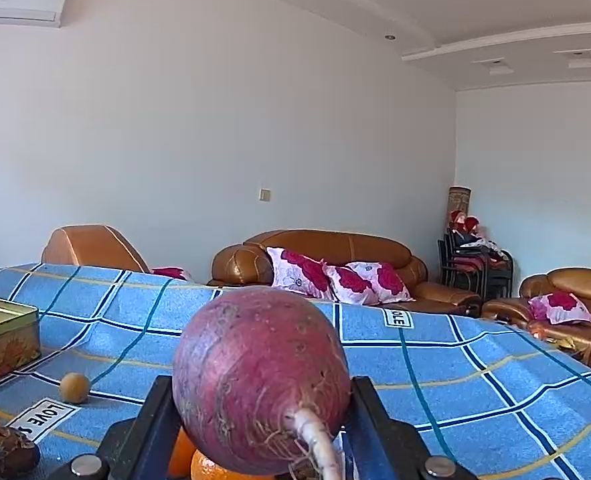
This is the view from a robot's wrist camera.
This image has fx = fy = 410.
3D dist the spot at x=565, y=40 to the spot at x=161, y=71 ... 11.0 feet.
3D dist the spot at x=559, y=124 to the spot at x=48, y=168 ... 15.0 feet.
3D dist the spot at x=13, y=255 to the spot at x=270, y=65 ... 7.8 feet.
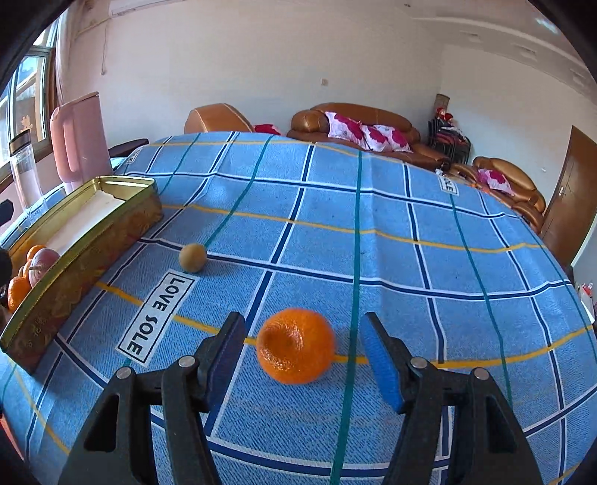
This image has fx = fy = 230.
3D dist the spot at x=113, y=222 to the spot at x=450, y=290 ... 1.2 feet.
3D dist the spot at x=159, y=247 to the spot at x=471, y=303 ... 1.1 feet.
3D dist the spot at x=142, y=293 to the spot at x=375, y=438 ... 0.7 feet.
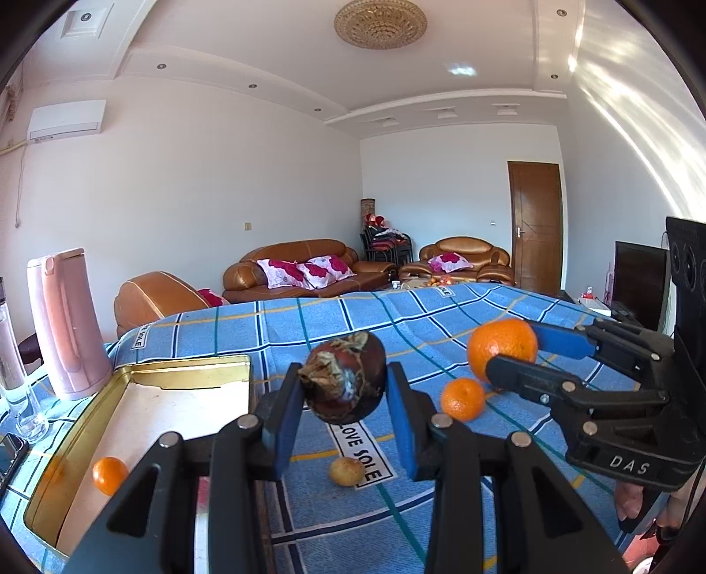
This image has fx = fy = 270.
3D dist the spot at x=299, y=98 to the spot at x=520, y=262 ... 13.1 feet.
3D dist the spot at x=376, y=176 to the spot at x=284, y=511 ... 16.3 feet.
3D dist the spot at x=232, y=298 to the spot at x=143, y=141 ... 6.0 feet.
